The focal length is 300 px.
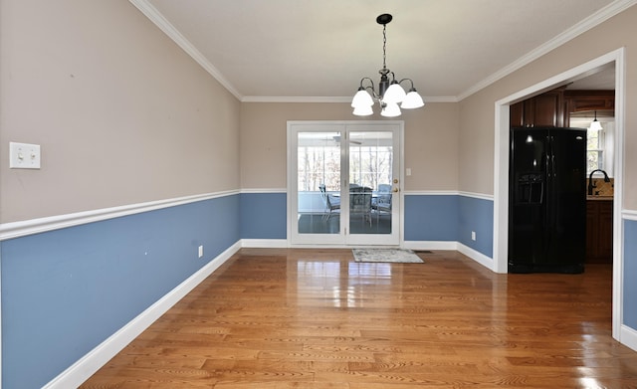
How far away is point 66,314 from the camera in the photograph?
1525mm

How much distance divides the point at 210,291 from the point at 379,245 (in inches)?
107

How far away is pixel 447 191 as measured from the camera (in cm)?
465

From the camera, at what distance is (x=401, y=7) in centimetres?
219

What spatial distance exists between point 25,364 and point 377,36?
121 inches

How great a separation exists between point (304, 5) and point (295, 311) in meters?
2.37

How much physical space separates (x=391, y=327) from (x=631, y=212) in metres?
1.78

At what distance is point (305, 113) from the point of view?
15.3 ft

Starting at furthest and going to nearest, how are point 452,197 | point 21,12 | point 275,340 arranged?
point 452,197 > point 275,340 > point 21,12

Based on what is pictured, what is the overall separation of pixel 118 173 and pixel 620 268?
3.43 m

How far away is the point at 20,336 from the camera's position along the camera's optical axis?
1304 mm

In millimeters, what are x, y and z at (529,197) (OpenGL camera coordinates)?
(2467, -35, -3523)

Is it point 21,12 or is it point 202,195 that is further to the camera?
point 202,195

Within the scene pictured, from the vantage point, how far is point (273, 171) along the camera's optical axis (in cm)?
471

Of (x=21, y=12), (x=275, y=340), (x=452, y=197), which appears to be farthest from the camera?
(x=452, y=197)

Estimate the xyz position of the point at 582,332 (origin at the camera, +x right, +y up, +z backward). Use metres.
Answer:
(1.92, -1.01, -2.19)

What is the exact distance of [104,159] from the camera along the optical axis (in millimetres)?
1767

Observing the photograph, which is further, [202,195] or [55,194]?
[202,195]

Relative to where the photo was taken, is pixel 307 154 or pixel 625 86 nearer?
pixel 625 86

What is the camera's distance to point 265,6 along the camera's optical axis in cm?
219

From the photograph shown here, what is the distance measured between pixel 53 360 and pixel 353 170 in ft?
12.8

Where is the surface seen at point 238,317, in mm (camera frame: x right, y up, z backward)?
(-636, -980, -2387)

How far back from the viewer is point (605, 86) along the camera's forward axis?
155 inches
